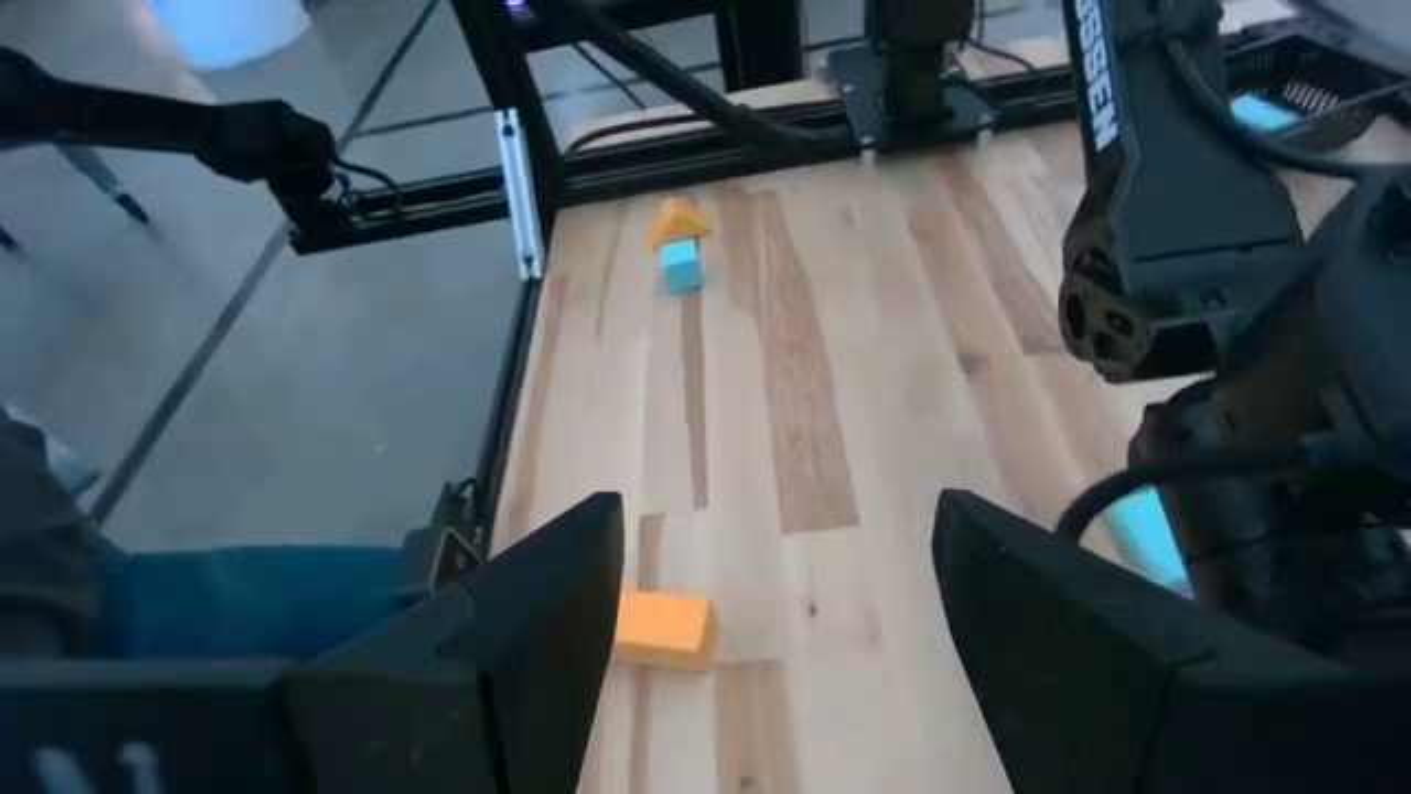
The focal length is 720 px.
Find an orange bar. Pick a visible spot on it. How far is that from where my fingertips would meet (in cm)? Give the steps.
Where the fingertips would meet: pixel (782, 524), depth: about 10.9 cm
Orange bar: pixel (664, 620), depth: about 37.2 cm
Ahead = object depth - fingertip depth = 37.2 - 10.9 = 26.3 cm
Right of the fingertips: about -3.5 cm
Down from the fingertips: about 9.5 cm
Total distance = sqrt(ahead^2 + right^2 + down^2) = sqrt(26.3^2 + (-3.5)^2 + 9.5^2) = 28.2 cm
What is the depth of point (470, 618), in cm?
6.8
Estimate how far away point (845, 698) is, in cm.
36.0
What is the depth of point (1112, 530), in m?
0.392
